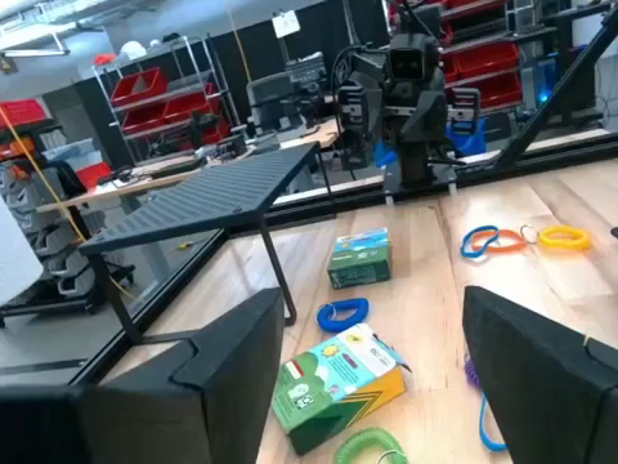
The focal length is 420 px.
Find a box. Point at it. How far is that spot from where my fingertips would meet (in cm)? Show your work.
Where the fingertips would meet: at (376, 309), depth ≈ 11.0 cm
Box: at (341, 379), depth ≈ 31.7 cm
Forward = object depth − fingertip depth = 31.7 − 11.0 = 20.7 cm
Right of the fingertips ≈ -0.7 cm
Down from the fingertips ≈ 9.0 cm
Distance = √(forward² + right² + down²) = √(20.7² + (-0.7)² + 9.0²) = 22.6 cm
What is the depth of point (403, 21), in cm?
55.2
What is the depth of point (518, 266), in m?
0.443
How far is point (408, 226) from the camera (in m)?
0.618
